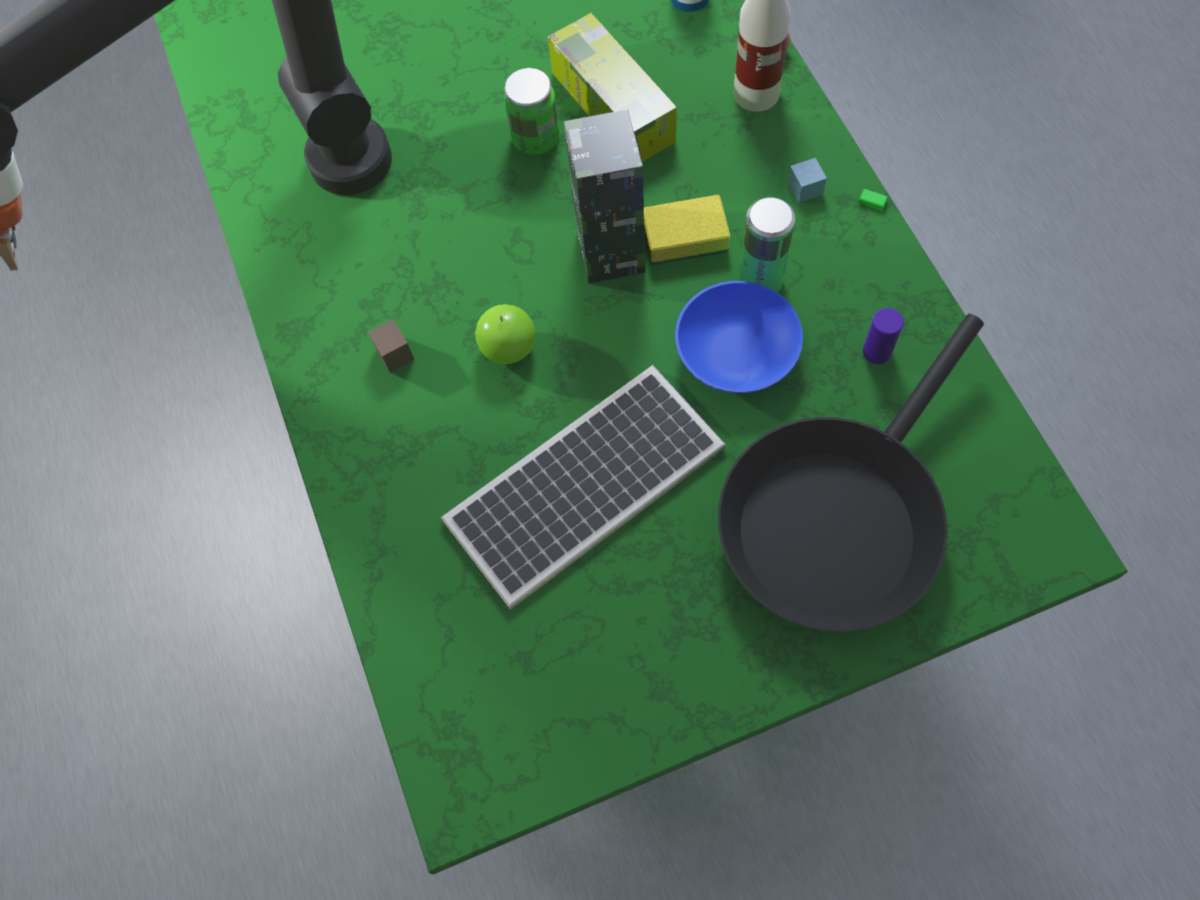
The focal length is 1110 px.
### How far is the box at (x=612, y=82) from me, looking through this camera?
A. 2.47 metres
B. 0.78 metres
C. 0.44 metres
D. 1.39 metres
D

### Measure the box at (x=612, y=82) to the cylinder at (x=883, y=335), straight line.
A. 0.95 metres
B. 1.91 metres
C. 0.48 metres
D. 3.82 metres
C

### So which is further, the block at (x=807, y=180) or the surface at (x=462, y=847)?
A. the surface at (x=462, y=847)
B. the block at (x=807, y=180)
B

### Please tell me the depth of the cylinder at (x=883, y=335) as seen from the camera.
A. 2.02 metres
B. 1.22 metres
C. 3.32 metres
B

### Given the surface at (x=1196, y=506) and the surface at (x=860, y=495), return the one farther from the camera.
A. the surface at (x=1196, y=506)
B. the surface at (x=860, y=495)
A

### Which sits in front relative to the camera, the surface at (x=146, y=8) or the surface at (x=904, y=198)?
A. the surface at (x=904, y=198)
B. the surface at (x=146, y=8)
B

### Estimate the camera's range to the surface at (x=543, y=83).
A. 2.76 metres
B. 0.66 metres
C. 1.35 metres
C

